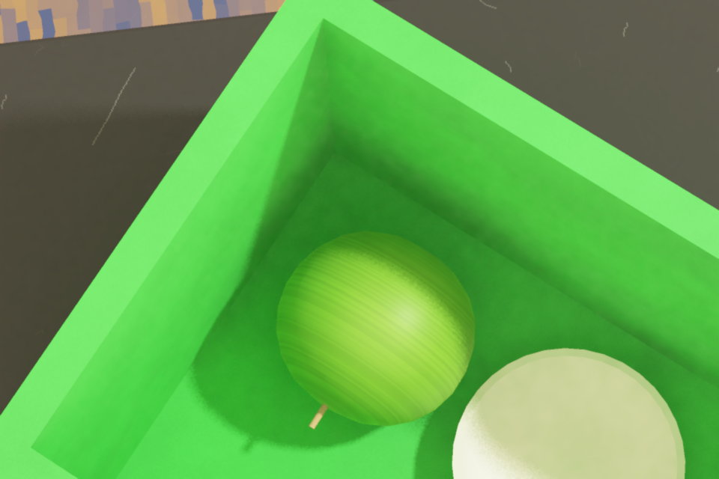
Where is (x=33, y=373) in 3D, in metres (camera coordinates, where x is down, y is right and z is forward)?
(0.043, -0.105, 0.694)

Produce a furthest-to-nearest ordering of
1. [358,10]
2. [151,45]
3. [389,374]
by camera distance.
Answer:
[151,45]
[389,374]
[358,10]

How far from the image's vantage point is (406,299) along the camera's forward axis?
0.793 metres

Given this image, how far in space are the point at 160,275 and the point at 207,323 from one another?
12.7cm

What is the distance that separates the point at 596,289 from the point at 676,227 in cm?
13.1

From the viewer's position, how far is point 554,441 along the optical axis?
0.850 m

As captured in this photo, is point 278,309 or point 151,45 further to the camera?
point 151,45

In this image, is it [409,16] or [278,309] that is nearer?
[278,309]

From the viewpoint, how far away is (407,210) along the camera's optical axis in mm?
877

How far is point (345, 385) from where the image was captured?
79.7 cm

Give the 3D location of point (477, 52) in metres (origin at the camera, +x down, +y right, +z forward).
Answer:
(-0.078, 0.049, 0.895)

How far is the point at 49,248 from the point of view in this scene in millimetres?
878

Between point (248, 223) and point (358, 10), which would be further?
point (248, 223)

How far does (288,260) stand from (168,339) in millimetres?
96

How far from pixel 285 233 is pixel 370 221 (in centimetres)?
3.5

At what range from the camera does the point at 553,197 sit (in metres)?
0.751

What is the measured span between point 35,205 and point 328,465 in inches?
6.37

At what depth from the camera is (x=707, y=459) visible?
2.795 feet

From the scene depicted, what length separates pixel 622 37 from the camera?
0.896 m

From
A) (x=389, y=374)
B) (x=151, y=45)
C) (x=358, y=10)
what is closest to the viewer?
(x=358, y=10)

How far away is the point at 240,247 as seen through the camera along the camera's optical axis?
816 mm

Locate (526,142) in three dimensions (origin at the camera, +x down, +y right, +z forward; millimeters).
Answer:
(-32, 55, 711)

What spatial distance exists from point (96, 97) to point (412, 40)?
0.216 meters
